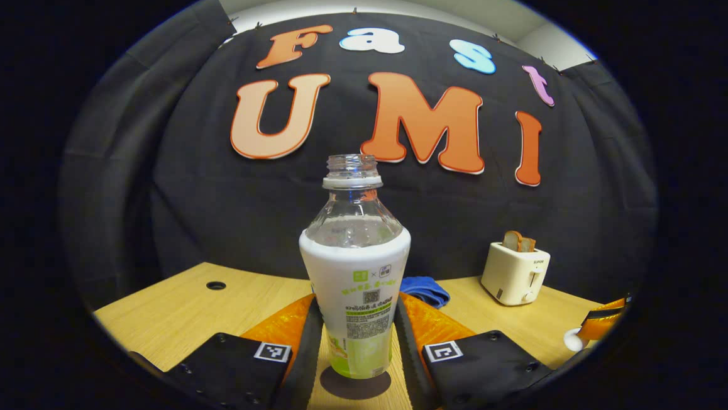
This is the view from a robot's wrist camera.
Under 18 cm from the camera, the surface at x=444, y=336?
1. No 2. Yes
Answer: 2
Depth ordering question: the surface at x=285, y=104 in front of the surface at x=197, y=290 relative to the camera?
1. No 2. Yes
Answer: 1
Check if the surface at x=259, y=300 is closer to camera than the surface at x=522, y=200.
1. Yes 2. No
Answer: 1
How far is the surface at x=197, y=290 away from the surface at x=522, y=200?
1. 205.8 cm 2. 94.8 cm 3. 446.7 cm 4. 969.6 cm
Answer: 2
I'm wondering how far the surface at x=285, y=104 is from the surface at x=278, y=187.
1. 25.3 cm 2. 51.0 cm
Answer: 1
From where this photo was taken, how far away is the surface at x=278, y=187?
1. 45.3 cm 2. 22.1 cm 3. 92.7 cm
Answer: 1
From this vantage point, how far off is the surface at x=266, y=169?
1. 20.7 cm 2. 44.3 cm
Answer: 2
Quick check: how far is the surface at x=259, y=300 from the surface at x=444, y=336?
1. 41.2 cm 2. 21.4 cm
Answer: 1
